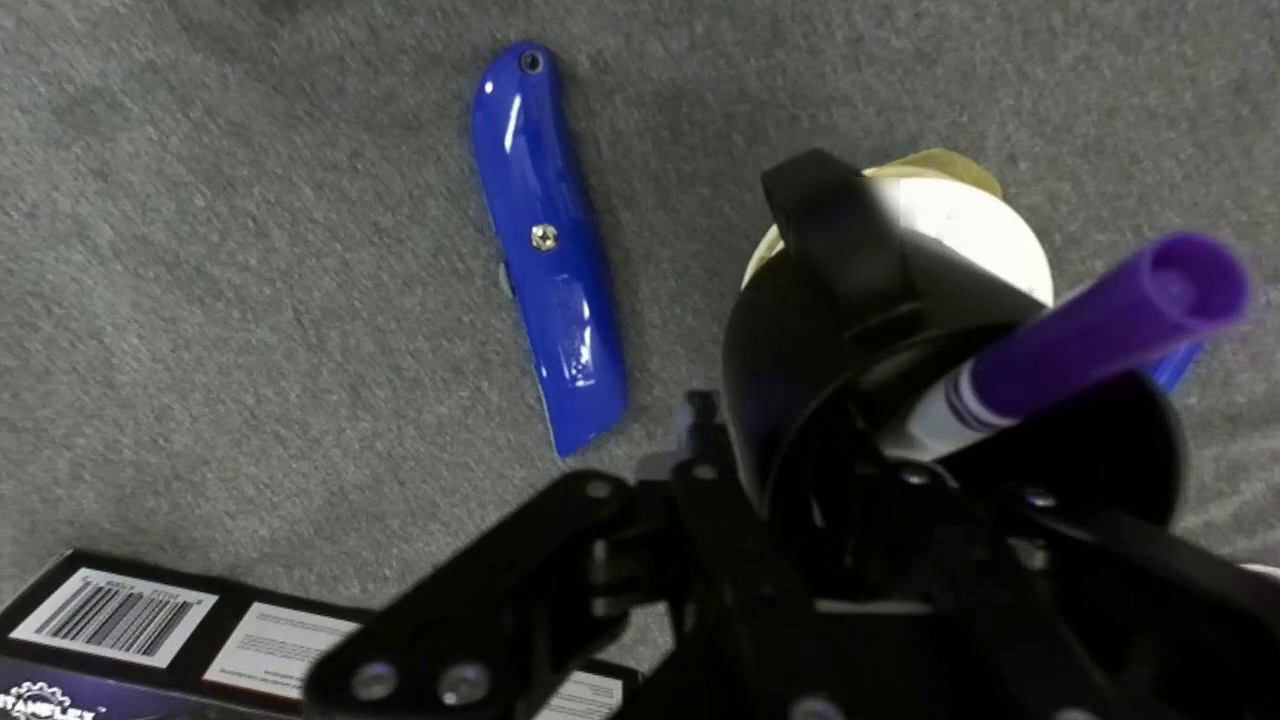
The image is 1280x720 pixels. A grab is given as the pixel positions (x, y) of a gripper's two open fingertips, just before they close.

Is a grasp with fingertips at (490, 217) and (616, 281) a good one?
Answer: No

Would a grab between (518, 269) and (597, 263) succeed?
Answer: No

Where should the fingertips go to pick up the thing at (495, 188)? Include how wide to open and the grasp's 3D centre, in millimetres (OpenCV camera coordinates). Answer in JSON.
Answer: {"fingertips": [[480, 280], [636, 249]], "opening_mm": 57, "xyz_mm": [-29, -35, 262]}

